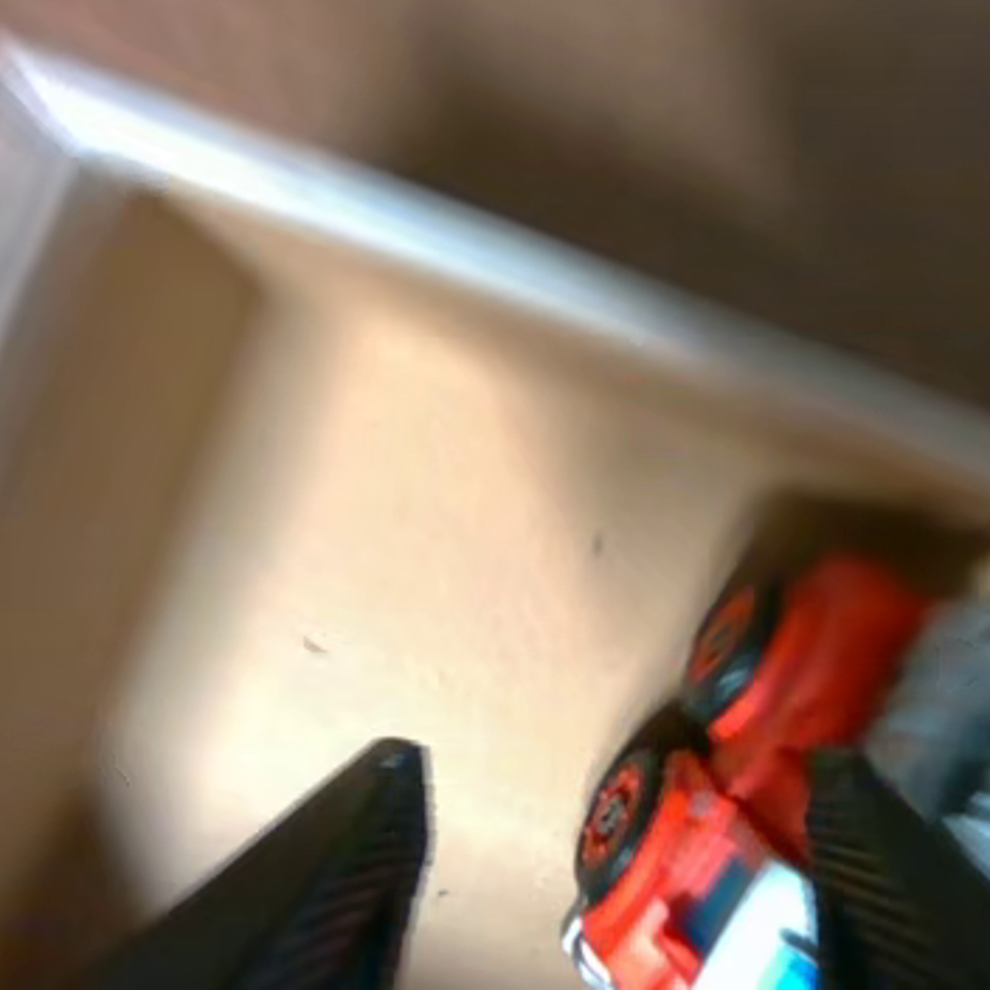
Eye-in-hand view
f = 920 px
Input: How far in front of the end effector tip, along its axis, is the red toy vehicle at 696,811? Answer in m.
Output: 0.055
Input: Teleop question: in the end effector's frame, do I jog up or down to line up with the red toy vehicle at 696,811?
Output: down
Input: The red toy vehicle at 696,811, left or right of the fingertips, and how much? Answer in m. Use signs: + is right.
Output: 0.015
